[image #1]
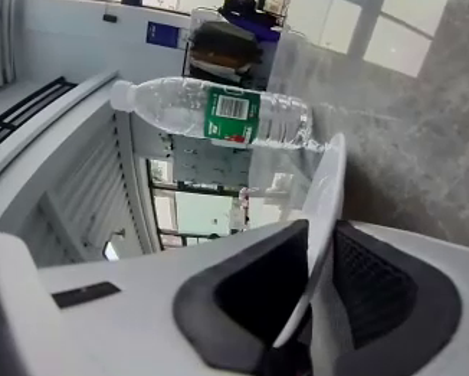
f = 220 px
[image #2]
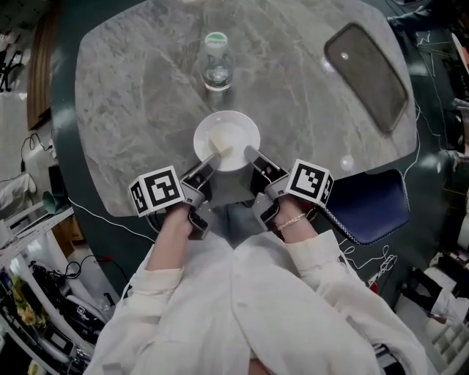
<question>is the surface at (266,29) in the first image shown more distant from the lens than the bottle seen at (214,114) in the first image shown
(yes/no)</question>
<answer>Yes.</answer>
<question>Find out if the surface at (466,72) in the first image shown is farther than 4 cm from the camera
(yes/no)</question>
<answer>Yes.</answer>
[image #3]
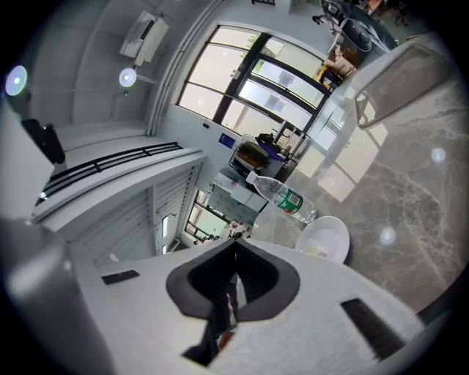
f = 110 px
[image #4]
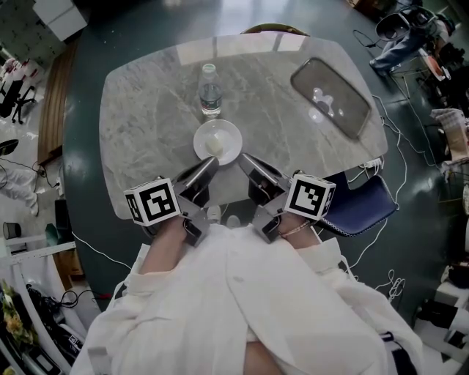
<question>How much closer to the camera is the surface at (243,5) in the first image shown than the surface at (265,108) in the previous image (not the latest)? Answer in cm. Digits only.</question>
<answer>84.6</answer>
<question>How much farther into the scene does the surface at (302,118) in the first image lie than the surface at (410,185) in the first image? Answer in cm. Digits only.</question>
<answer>15.0</answer>
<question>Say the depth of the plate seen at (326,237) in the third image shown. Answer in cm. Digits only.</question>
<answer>22.4</answer>
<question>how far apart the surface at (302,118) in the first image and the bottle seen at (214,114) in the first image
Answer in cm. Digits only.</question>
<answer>10.9</answer>
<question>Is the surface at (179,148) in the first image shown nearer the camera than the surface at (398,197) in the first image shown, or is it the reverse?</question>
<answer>surface at (398,197) in the first image shown</answer>
